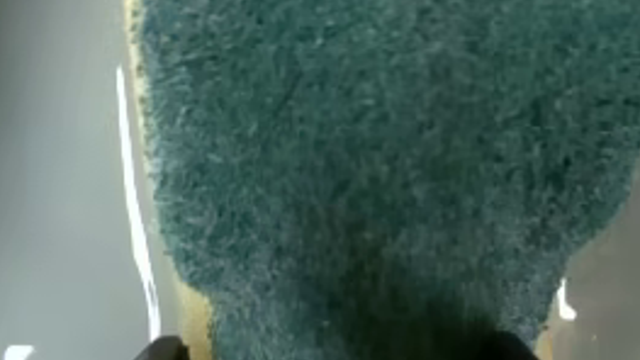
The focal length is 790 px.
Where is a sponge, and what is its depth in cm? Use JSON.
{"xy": [405, 62], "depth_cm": 7.6}
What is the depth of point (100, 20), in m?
0.099
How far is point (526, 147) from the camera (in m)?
0.079
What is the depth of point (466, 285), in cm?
8.2
